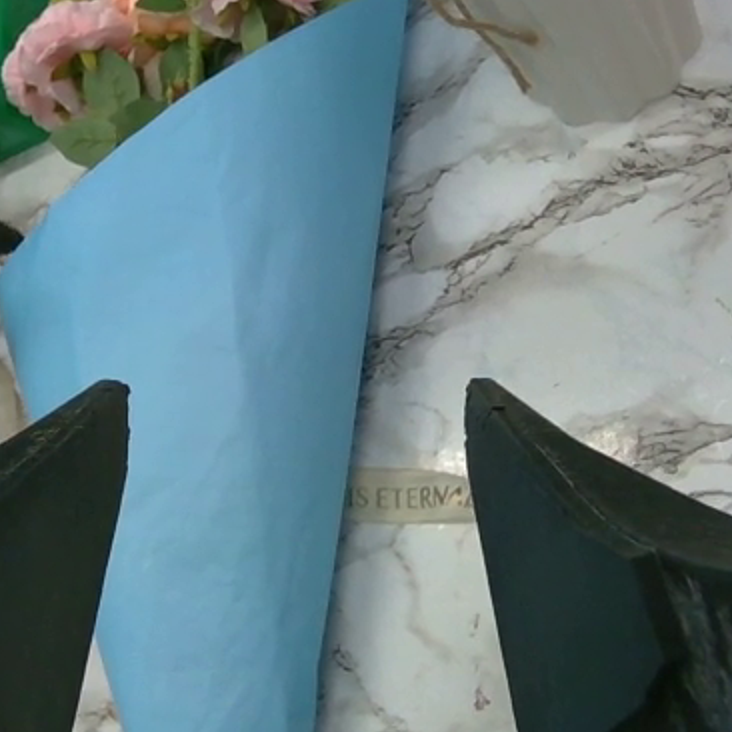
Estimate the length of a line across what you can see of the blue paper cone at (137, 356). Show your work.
True span ≈ 17.3 cm
Edge pixels: (8, 340), (359, 384)
Span in pixels = √((359 − 8)² + (384 − 340)²) = 354 px
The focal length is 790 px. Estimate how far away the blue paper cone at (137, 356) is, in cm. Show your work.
Distance from the camera = focal length × true span ÷ span in pixels = 790 × 17.3 ÷ 354 = 38.6 cm
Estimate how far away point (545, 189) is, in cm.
36.9
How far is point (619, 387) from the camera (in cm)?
32.9
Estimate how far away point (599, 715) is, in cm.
7.6
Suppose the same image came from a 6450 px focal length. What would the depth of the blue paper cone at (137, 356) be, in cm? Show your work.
Distance from the camera = focal length × true span ÷ span in pixels = 6450 × 17.3 ÷ 354 = 315.2 cm
